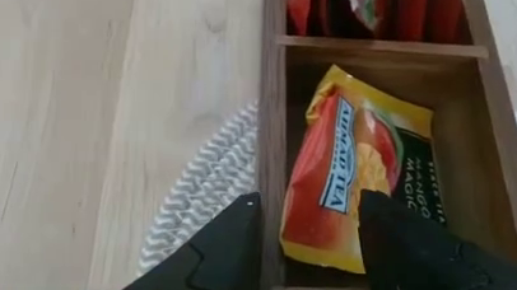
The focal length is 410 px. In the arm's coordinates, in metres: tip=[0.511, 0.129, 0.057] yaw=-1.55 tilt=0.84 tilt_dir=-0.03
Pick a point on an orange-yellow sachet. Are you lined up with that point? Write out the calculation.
Orange-yellow sachet: pixel (354, 177)
Going straight down, the gripper lands at: (306, 201)
Offset right in the image ≈ 0.014 m
Offset up in the image ≈ 0.007 m
Image right, in the arm's axes = (cos(yaw), sin(yaw)) = (cos(-1.55), sin(-1.55)) = (0.021, -1.000)
Image up, in the arm's axes = (-sin(yaw), cos(yaw)) = (1.000, 0.021)
Move = offset right × image right + offset up × image up = 0.014 × (0.021, -1.000) + 0.007 × (1.000, 0.021) = (0.007, -0.014) m
Target = tip + move = (0.511, 0.129) + (0.007, -0.014) = (0.518, 0.115) m
Length of the move = √(0.007² + (-0.014)²) = 0.016 m
Lined up (within 0.02 m)? 0.016 < 0.02, so yes
